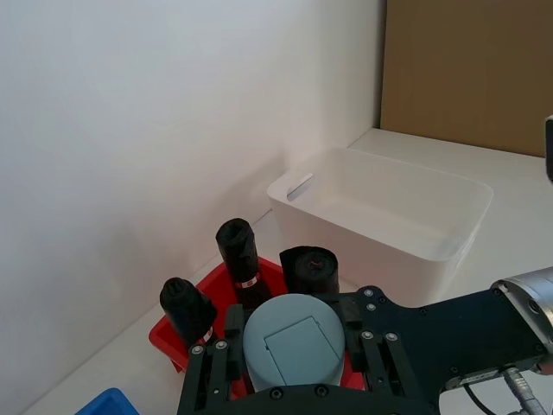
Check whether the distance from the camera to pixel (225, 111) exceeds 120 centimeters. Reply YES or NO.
NO.
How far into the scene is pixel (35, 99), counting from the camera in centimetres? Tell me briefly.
Depth: 33.8 centimeters.
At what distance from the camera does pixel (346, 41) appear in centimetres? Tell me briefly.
It's about 75.6 centimeters away.
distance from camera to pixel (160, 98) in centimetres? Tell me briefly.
44.4 centimeters.
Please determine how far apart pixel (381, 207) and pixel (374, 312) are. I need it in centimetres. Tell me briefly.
45.7 centimeters
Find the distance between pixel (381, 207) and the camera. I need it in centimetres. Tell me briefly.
Approximately 64.3 centimeters.
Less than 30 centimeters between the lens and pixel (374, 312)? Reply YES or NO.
YES.
